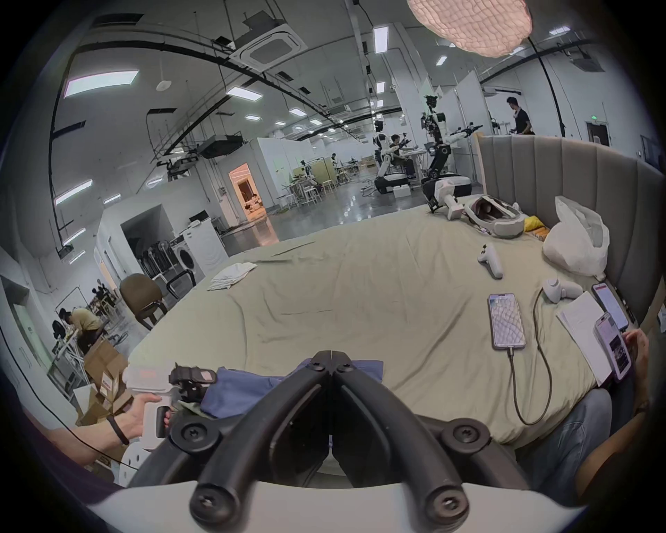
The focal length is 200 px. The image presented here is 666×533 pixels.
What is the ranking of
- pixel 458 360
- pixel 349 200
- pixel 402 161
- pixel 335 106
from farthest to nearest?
1. pixel 335 106
2. pixel 349 200
3. pixel 402 161
4. pixel 458 360

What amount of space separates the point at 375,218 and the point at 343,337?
845 mm

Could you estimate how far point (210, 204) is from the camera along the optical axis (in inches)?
267.68

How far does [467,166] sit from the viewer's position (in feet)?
9.340

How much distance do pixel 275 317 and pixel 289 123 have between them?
826.3 cm

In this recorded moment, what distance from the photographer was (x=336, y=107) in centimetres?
616.6

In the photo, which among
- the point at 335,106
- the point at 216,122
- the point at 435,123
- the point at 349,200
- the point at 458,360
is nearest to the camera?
the point at 458,360

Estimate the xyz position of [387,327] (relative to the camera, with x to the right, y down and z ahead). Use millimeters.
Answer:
(124, 138, 422)

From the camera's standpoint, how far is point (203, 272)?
248.1 centimetres

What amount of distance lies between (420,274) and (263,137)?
837.3cm

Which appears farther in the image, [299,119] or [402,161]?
[299,119]

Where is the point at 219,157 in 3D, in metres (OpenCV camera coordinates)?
(-4.613, -4.440, 6.306)

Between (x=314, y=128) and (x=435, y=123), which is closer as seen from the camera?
(x=435, y=123)

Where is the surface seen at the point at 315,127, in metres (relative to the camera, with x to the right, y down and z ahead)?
(-0.705, -5.476, 6.470)

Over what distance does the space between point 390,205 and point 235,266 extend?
9.005 feet

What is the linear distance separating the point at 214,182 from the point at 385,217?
805.7cm

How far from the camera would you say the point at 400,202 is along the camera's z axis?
10.094 ft

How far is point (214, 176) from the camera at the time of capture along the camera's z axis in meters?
6.504

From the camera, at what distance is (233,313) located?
676mm

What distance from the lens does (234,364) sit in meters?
0.446

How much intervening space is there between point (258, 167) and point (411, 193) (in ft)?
19.123

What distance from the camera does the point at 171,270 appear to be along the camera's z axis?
18.550 feet

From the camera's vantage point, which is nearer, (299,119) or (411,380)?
(411,380)
